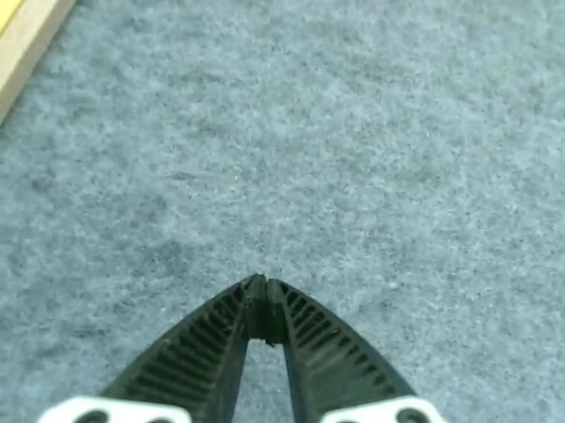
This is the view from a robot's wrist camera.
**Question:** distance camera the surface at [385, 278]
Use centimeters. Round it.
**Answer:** around 15 centimeters

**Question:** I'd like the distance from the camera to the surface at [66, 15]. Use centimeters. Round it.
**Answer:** around 15 centimeters

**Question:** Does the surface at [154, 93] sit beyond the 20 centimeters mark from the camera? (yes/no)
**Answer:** no

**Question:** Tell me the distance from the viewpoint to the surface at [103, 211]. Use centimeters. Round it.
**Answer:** around 14 centimeters

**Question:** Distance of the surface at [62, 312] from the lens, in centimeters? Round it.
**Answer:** around 13 centimeters

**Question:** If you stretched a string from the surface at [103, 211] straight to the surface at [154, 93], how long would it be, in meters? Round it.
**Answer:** around 0.05 meters

